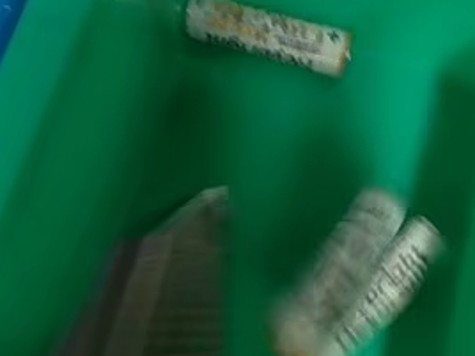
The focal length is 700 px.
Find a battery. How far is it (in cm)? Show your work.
Position in the image: (220, 22)
Edge pixels: (186, 13), (349, 56)
Size in pixels = sqrt((349 - 186)**2 + (56 - 13)**2) = 169 px
True size ~ 5.0 cm
Distance = focal length * true size / size in pixels = 700 * 5.0 / 169 = 20.7 cm
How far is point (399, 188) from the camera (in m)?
0.213
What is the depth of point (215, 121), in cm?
21.1
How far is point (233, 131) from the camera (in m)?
0.211
